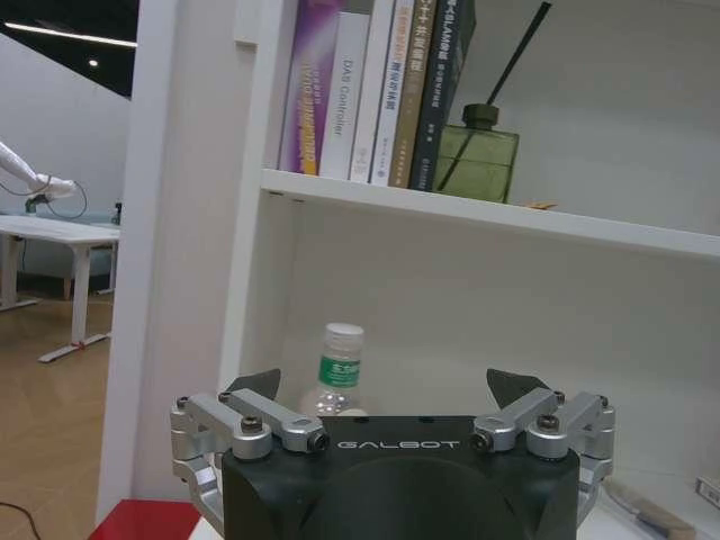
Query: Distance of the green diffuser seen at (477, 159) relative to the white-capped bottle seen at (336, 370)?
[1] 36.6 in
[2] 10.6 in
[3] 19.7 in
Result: 2
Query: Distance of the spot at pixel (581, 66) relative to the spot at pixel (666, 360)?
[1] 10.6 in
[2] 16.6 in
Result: 2
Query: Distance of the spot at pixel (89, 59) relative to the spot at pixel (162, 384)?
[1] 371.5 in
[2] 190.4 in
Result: 2
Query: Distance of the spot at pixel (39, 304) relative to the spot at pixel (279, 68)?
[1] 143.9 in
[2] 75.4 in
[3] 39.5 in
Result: 1
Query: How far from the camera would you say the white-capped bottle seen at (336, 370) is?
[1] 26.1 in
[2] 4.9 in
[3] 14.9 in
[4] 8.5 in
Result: 3
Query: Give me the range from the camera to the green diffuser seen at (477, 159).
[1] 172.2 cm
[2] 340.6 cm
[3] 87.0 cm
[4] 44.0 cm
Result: 4
